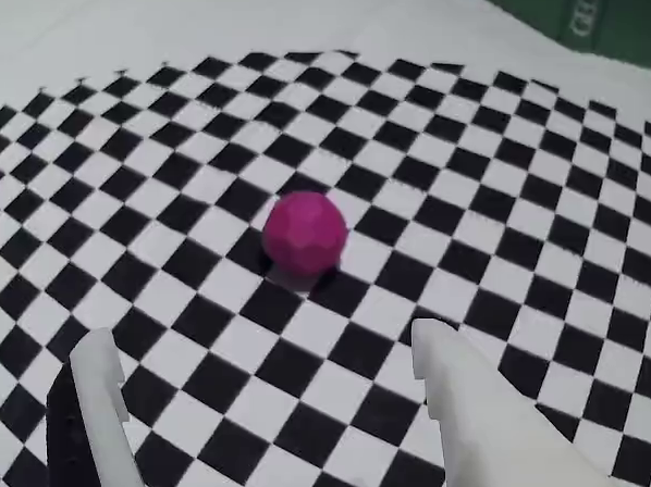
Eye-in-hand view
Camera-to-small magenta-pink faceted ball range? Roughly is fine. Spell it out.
two hundred twenty-four millimetres
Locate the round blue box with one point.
not in frame
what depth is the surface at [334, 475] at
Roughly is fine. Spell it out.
one hundred ninety-three millimetres
